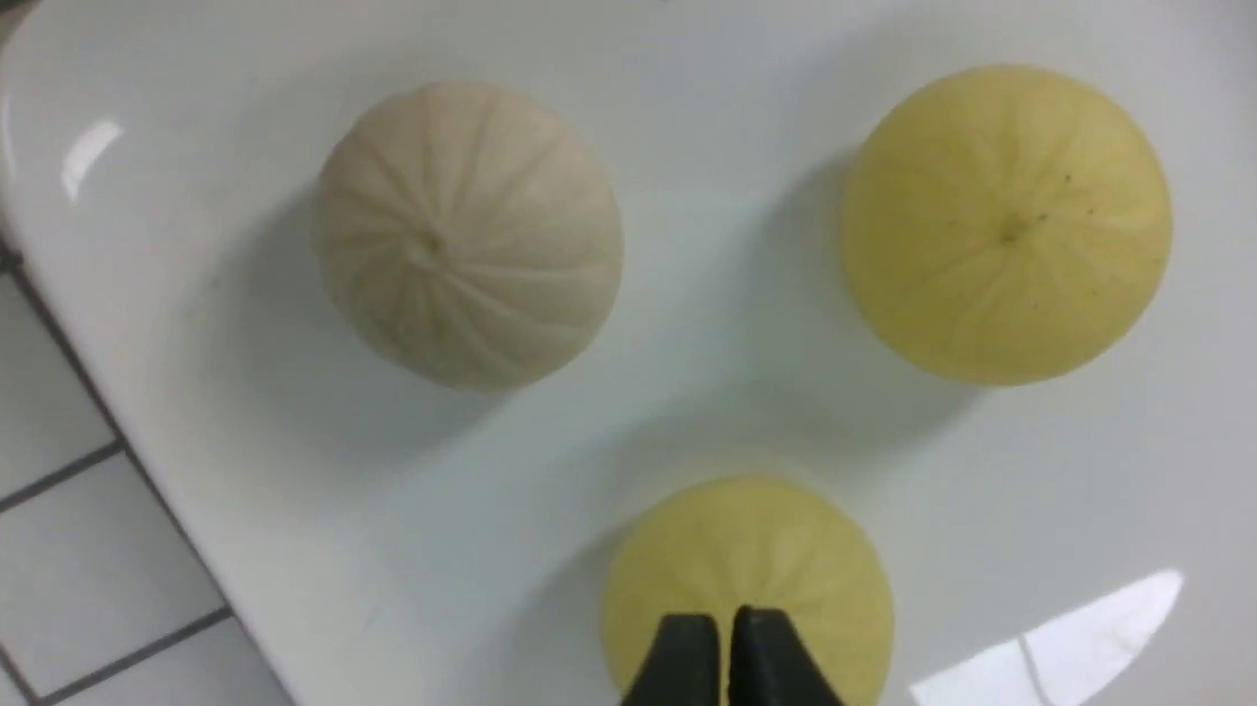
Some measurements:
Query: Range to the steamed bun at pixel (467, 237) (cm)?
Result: 15.1
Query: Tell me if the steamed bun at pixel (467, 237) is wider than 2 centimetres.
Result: Yep
